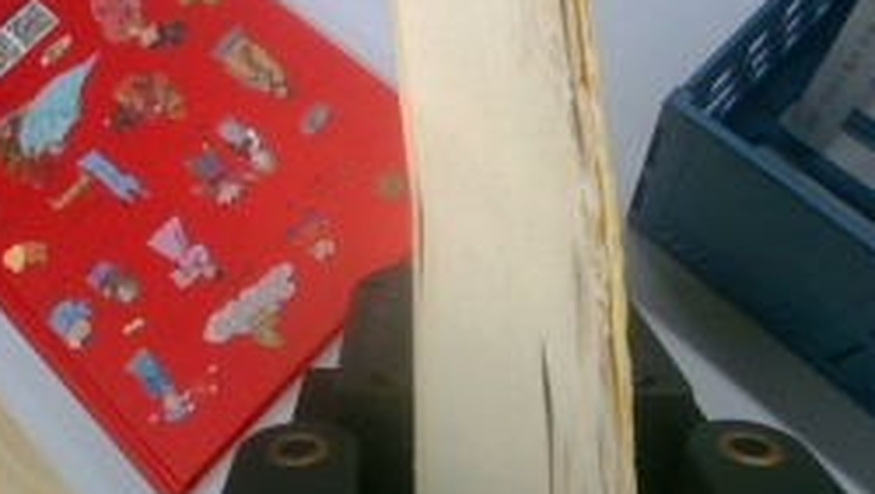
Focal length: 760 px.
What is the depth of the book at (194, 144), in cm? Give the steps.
True span ≈ 17.5 cm
Endpoints: (7, 315), (318, 32)
Span in pixels = √((318 - 7)² + (315 - 32)²) = 420 px
Depth = focal length × true span / span in pixels = 760 × 17.5 / 420 = 31.7 cm
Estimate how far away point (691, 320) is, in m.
0.277
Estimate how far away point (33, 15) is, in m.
0.351
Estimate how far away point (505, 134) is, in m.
0.073
